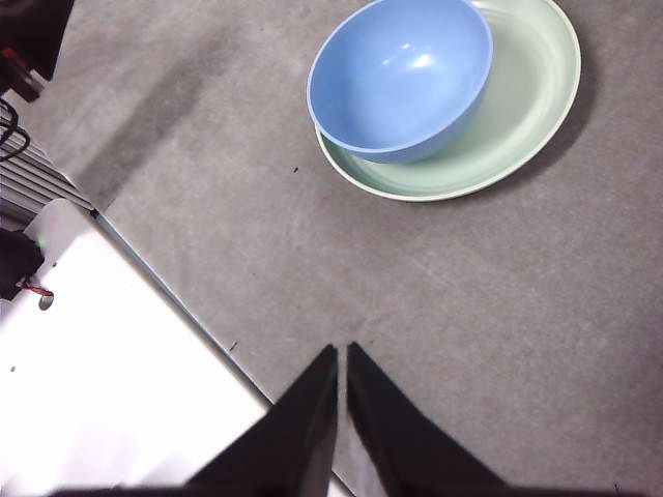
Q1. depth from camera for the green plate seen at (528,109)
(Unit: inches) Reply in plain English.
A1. The z-distance from the camera to the green plate seen at (528,109) is 13.6 inches.

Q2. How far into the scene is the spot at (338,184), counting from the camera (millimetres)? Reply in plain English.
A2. The camera sees the spot at (338,184) at a depth of 390 millimetres.

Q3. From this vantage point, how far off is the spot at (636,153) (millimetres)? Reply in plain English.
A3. From the lens, the spot at (636,153) is about 311 millimetres away.

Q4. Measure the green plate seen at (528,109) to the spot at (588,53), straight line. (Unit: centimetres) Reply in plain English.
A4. Between the green plate seen at (528,109) and the spot at (588,53), the distance is 6.2 centimetres.

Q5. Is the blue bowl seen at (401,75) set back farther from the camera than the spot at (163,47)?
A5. No

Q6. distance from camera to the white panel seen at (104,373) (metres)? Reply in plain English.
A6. The distance between the lens and the white panel seen at (104,373) is 0.408 metres.

